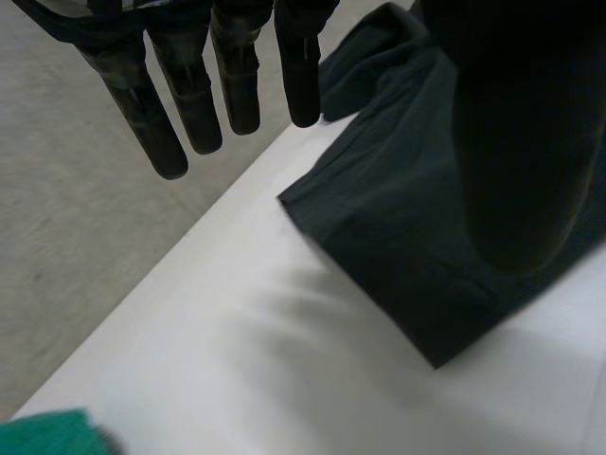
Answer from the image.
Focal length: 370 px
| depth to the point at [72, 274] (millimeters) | 496 |
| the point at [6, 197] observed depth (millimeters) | 457 |
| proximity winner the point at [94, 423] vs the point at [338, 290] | point at [338, 290] |
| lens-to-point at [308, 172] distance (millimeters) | 390 |
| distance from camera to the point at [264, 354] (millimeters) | 211 |
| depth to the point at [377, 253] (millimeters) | 215 |
